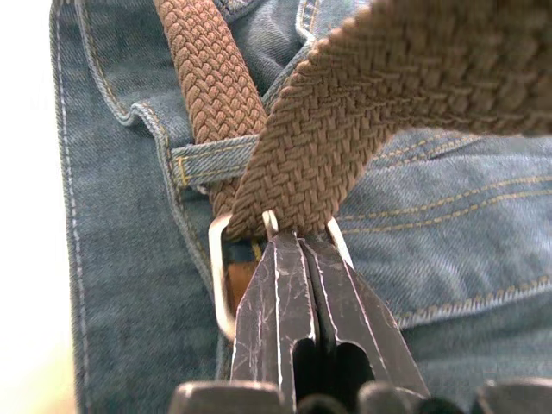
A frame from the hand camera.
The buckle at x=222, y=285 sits ninety-two millimetres from the camera.
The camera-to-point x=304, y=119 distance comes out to eighty-three millimetres.
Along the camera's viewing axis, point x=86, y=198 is one hundred twenty-one millimetres out.
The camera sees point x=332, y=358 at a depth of sixty millimetres.
